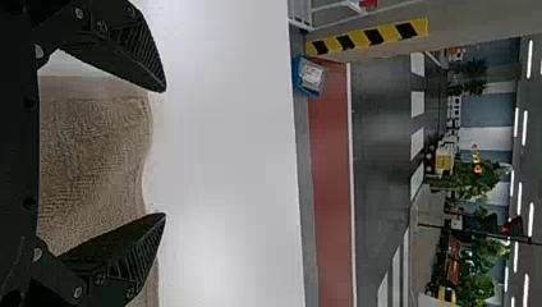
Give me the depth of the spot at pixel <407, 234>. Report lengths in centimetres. I'd estimate 594.9 cm.
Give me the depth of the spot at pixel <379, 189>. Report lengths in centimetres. I'd estimate 399.1 cm.
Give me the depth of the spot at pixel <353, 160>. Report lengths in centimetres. I'd estimate 306.5 cm.
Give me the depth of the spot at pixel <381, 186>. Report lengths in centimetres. I'd estimate 412.0 cm.
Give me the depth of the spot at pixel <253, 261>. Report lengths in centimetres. I'd estimate 36.0 cm.
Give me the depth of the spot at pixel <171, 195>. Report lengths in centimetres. I'd estimate 26.2 cm.
